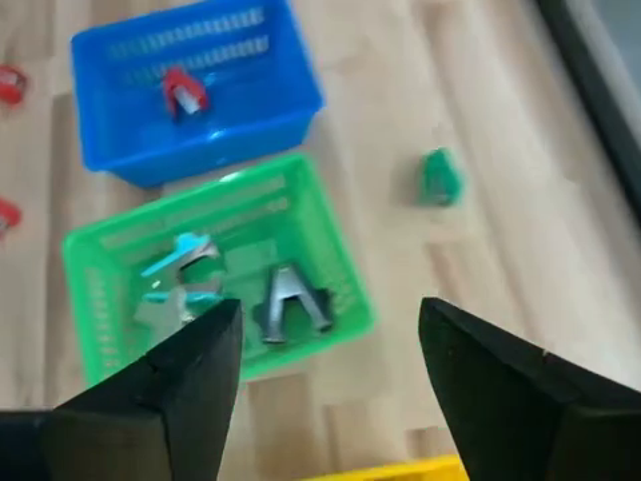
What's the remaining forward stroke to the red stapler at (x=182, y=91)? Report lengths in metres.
About 0.251 m.
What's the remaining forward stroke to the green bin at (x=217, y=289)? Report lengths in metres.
About 0.150 m.
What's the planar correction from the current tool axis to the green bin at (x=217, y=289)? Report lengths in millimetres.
You'd move 61 mm to the left and 69 mm down.
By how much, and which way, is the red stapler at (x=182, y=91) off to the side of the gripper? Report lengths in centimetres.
9.8 cm to the left or so.
